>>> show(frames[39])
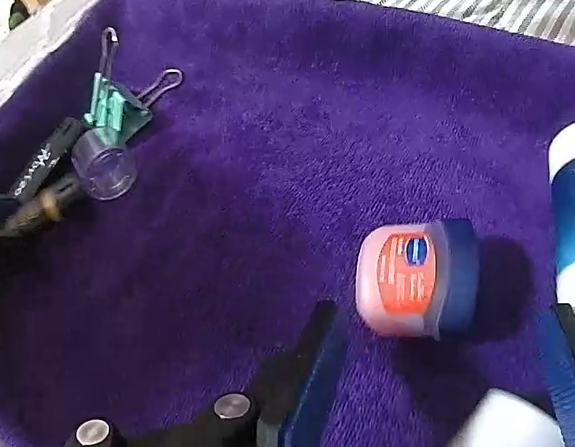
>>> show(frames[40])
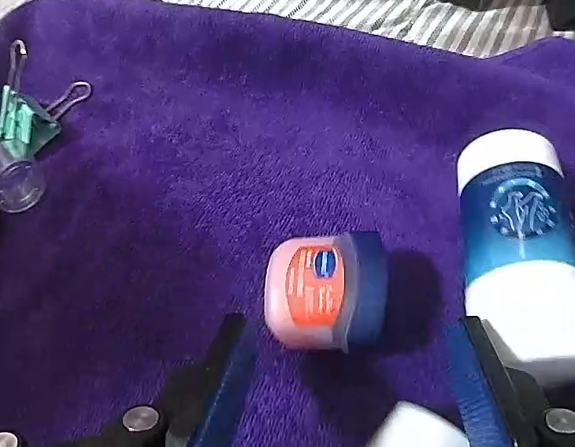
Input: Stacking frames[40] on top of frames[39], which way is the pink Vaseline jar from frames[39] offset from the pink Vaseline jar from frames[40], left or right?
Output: right
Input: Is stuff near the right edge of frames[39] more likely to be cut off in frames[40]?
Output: no
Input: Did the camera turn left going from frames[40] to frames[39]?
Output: yes
